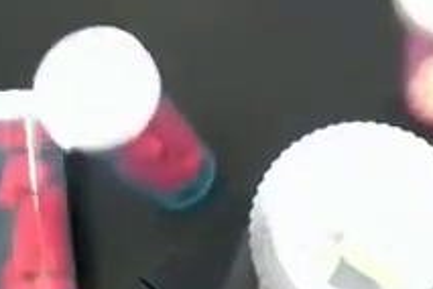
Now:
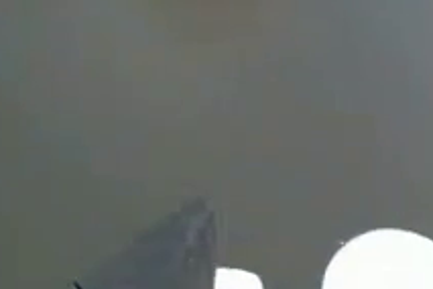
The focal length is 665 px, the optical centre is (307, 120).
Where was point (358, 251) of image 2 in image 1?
[64, 51]
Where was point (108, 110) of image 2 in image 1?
out of view
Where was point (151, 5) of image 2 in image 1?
out of view
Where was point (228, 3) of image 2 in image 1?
out of view
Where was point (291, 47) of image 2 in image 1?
out of view
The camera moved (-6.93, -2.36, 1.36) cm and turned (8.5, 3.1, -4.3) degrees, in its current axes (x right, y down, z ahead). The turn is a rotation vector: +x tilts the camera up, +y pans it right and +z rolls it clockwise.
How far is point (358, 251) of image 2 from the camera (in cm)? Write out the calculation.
Match in image 1: (64, 51)
Lens distortion: small
With the camera's turn undone = (64, 51) rotated by (-8.5, -3.1, 4.3) degrees = (26, 130)
Disparity in x = 26 − 358 = -332 px
Pixels from centre = 26 − 307 = -281 px
Depth = (focal length × move right − pixels from centre × move ahead) ÷ disparity = (665 × (-6.93) − (-281) × 1.36) ÷ (-332) = (-4608.45 − (-382.16)) ÷ (-332) = -4226.29 ÷ (-332) = 12.7 cm
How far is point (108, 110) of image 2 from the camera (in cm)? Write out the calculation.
Match in image 1: out of view, so can't triangulate
Depth ≈ 22.7 cm
